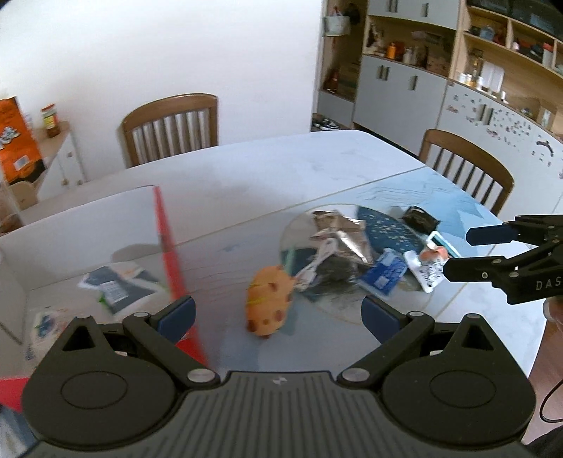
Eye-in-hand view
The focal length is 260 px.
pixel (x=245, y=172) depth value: 0.532 m
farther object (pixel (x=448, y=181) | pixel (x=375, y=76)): pixel (x=375, y=76)
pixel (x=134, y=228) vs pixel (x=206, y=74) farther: pixel (x=206, y=74)
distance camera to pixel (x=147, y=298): 0.231 m
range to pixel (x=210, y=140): 1.166 m
